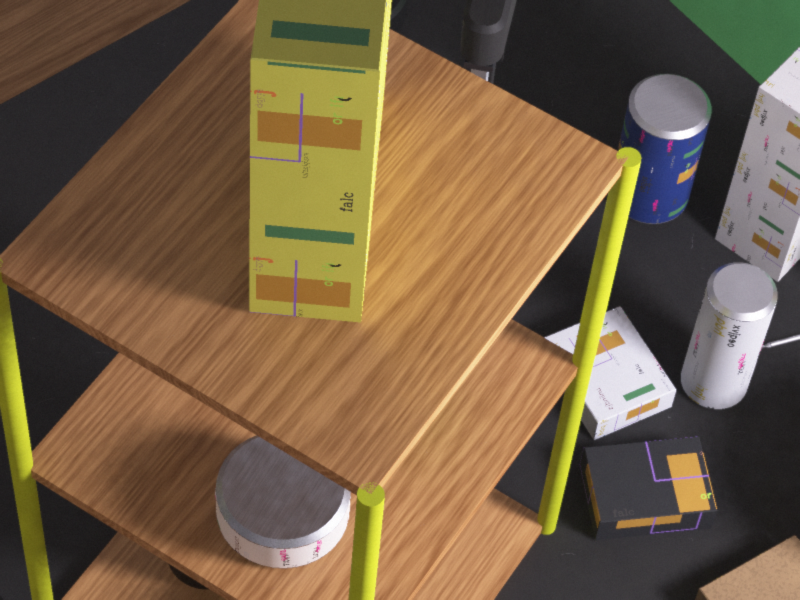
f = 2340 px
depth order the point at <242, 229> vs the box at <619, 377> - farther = The box at <619, 377>.
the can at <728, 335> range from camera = 5.7 ft.
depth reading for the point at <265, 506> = 4.8 ft.
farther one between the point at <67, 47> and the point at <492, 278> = The point at <67, 47>.
